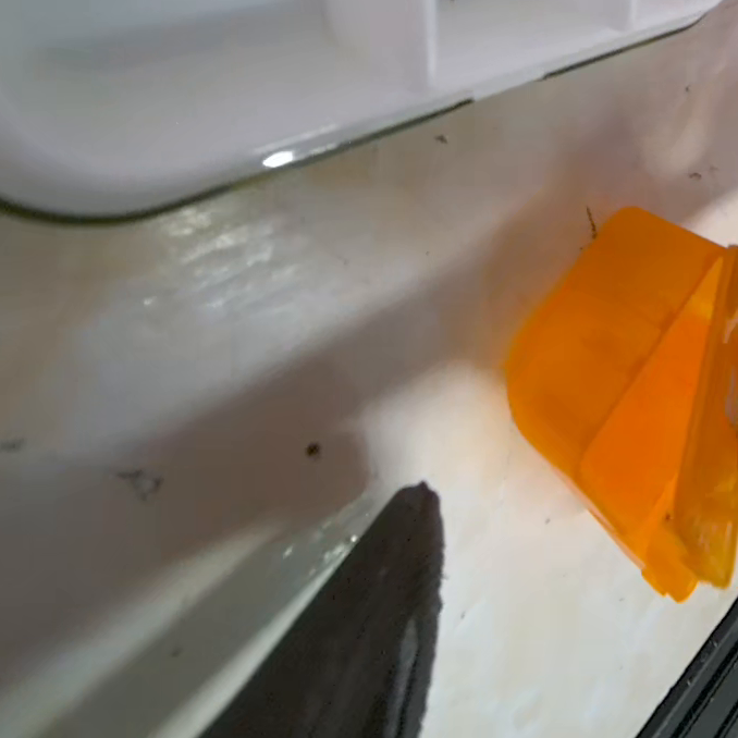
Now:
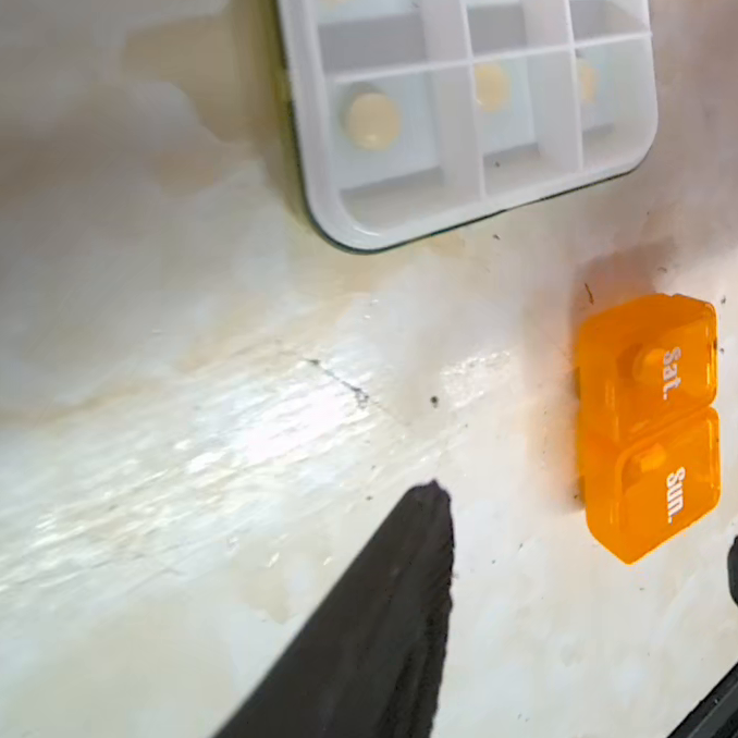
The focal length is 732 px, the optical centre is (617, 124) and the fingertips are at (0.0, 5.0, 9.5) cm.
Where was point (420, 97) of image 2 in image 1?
out of view
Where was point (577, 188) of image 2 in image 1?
[609, 54]
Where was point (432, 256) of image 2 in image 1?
[313, 192]
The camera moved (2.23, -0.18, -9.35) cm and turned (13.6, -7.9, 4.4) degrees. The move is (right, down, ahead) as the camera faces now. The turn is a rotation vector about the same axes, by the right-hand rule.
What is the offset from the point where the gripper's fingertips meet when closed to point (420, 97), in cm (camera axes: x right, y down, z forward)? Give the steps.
Match in image 1: out of view, so can't triangulate
Depth ~ 16.0 cm
Right of the camera = (x - centre x) * depth / focal length = (420 - 617) * 16.0 / 732 = -4.3 cm
Down from the camera = (y - centre y) * depth / focal length = (97 - 124) * 16.0 / 732 = -0.6 cm
From the fingertips = (right, down, depth) - fingertips = (-4.3, -0.6, 16.0) - (0.0, 5.0, 9.5) = (-4.3, -5.6, 6.5) cm
Between the fingers? no
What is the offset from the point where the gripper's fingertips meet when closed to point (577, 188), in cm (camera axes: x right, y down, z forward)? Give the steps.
Match in image 1: (609, 54)
Lens distortion: small
Corrected for the turn = (609, 54) rotated by (-13.6, 7.9, -4.4) degrees = (712, 226)
Parallax in x = 712 - 577 = 135 px
Pixels from centre = 712 - 617 = 95 px
Depth = (focal length * move right - pixels from centre * move ahead) / parallax = (732 * 2.23 - 95 * (-9.35)) / 135 = (1632.36 - (-888.25)) / 135 = 2520.61 / 135 = 18.7 cm
Right of the camera = (x - centre x) * depth / focal length = (577 - 617) * 18.7 / 732 = -1.0 cm
Down from the camera = (y - centre y) * depth / focal length = (188 - 124) * 18.7 / 732 = 1.6 cm
From the fingertips = (right, down, depth) - fingertips = (-1.0, 1.6, 18.7) - (0.0, 5.0, 9.5) = (-1.0, -3.4, 9.2) cm
Between the fingers? no
